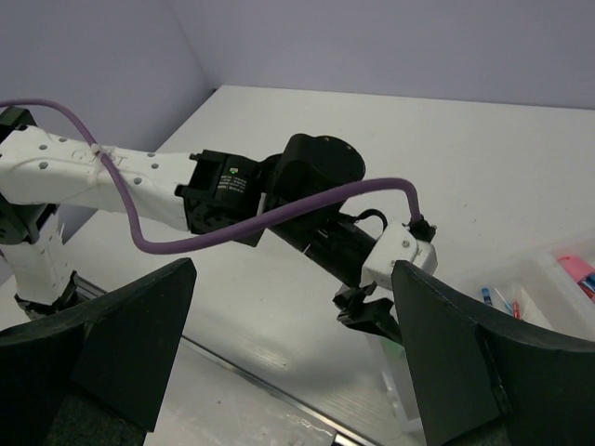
1. Work out how far the point at 82,284 is from the point at 75,146. Answer in inches.
20.2 inches
2. Work out how far the point at 576,107 is from the point at 296,147. Answer in inches.
27.6 inches
3. Work out how far the point at 398,227 is from the point at 451,27. Answer in inches.
23.9 inches
4. How much more remote from the camera is the point at 82,284 than the point at 296,147? Answer in inches.
I'd say 17.6 inches.
5. Is the point at 451,27 less than 40 inches from the camera? Write 1 for yes and 0 for no.
1
